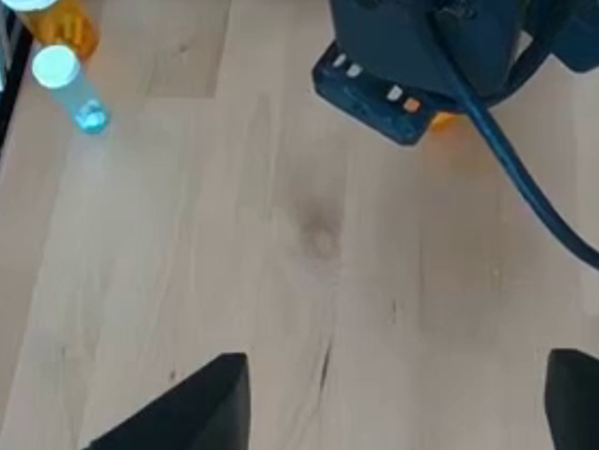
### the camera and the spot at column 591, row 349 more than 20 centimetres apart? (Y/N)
Y

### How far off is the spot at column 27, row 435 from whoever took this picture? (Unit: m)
0.409

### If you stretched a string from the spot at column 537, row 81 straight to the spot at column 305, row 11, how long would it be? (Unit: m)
0.168

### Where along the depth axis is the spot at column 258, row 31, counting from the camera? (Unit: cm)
50.0

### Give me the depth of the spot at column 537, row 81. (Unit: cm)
45.3

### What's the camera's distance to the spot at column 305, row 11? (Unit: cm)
50.1

